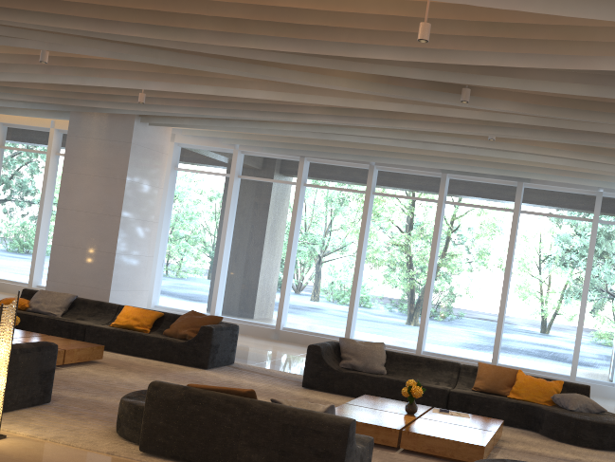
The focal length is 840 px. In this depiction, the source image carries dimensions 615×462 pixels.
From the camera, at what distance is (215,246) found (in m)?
16.8

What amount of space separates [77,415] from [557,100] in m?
5.54

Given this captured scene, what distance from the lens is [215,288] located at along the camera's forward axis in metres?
16.5

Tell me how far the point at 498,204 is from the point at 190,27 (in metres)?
8.64

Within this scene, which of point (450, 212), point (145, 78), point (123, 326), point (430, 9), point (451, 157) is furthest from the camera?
point (450, 212)

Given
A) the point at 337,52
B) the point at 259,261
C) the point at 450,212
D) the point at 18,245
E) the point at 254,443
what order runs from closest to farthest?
1. the point at 254,443
2. the point at 337,52
3. the point at 450,212
4. the point at 259,261
5. the point at 18,245

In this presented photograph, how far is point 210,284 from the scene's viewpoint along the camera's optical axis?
660 inches

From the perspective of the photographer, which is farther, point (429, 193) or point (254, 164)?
point (254, 164)

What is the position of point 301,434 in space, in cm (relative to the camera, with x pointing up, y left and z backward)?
(-149, 4, -616)

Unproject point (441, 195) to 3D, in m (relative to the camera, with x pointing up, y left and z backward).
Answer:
(0.64, -2.42, -15.11)

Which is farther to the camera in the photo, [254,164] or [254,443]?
[254,164]

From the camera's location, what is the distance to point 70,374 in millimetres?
9647

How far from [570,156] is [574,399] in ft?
10.9

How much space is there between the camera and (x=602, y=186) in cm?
1359

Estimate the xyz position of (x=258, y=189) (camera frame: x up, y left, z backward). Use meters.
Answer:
(0.81, 0.95, -16.55)

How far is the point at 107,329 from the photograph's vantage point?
11700 mm

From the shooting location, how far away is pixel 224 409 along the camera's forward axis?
638 centimetres

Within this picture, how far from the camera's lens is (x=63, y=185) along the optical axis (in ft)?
48.7

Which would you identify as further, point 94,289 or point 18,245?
point 18,245

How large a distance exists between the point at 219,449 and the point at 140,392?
4.61 ft

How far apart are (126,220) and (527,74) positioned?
8793mm

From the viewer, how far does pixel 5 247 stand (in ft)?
60.3

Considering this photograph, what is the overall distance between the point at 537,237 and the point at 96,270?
25.2ft
